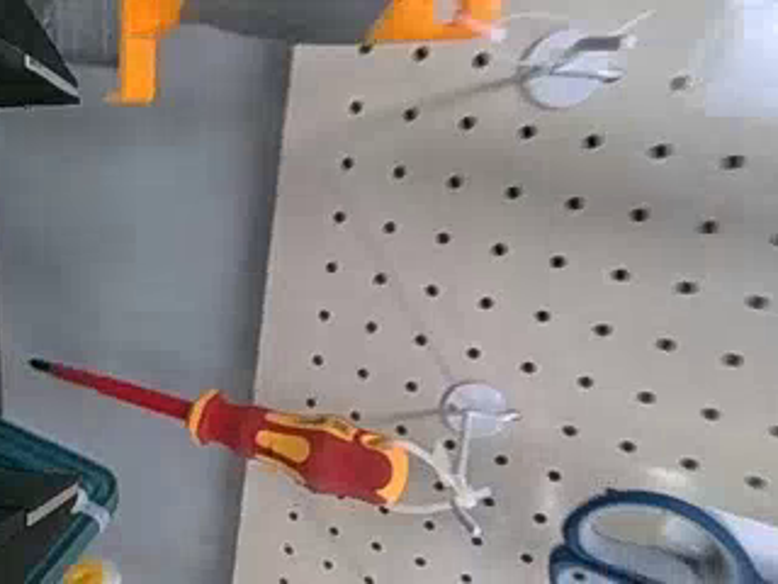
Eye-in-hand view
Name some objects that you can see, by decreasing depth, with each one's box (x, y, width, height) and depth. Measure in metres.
1. white hook: [391, 384, 129, 154], 0.294 m
2. red yellow screwdriver: [29, 358, 379, 148], 0.220 m
3. orange plastic part: [109, 0, 76, 105], 0.208 m

